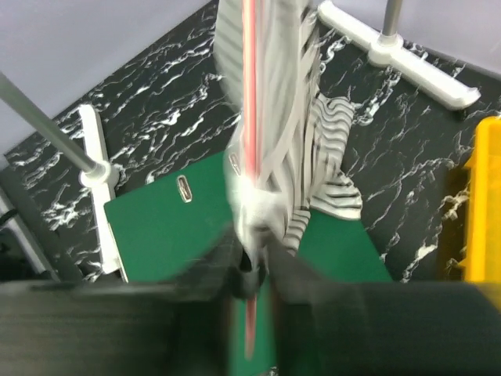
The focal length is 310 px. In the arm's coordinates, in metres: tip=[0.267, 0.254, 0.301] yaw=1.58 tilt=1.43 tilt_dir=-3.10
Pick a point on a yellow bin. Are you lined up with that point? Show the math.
Yellow bin: pixel (482, 262)
Going straight down, the gripper lands at: (250, 231)
Gap right in the picture ≈ 0.211 m
Gap up in the picture ≈ 0.044 m, after correcting for the viewing angle (in raw pixels, the point is below the landing spot)
Picture right, in the arm's axes = (cos(yaw), sin(yaw)) = (cos(1.58), sin(1.58)) = (-0.009, 1.000)
Picture up, in the arm's axes = (-sin(yaw), cos(yaw)) = (-1.000, -0.009)
Move = gap right × picture right + gap up × picture up = 0.211 × (-0.009, 1.000) + 0.044 × (-1.000, -0.009) = (-0.046, 0.211) m
Target = tip + move = (0.267, 0.254) + (-0.046, 0.211) = (0.221, 0.465) m
Length of the move = √((-0.046)² + 0.211²) = 0.216 m
Lined up (within 0.02 m)? 0.216 ≥ 0.02, so no
